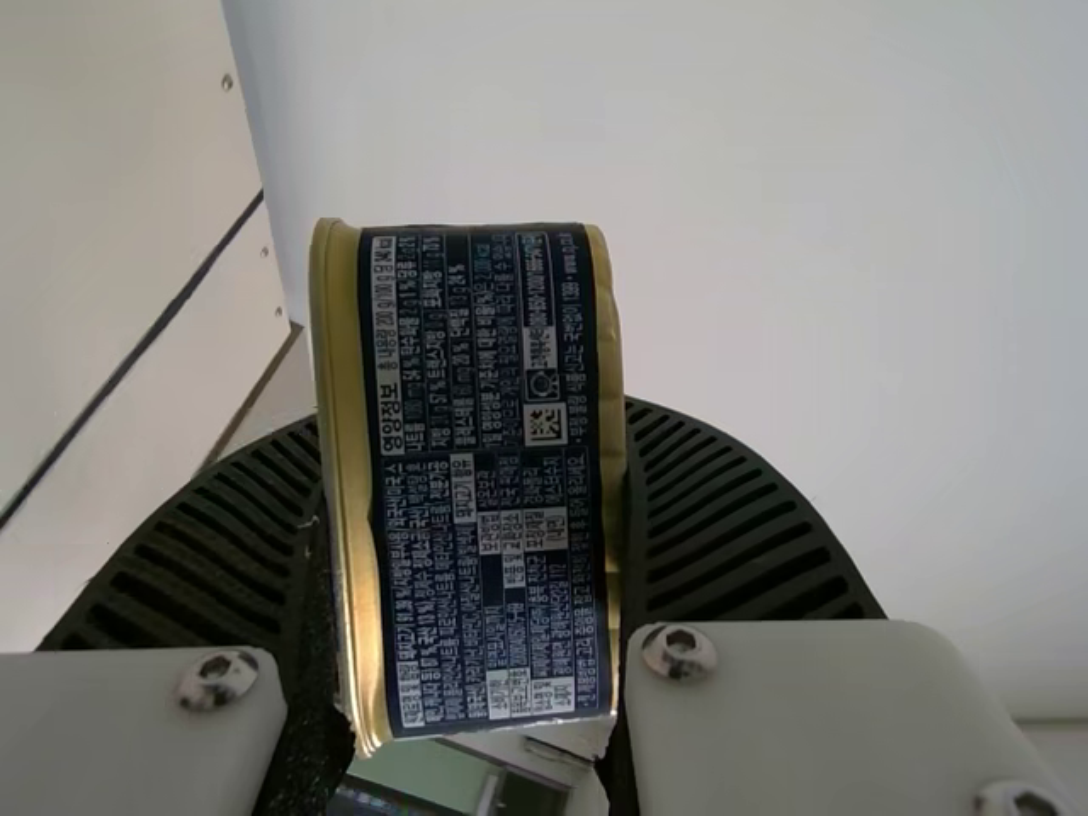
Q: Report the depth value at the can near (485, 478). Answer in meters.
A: approximately 0.103 m
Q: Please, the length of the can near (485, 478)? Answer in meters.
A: approximately 0.081 m
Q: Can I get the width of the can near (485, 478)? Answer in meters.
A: approximately 0.046 m
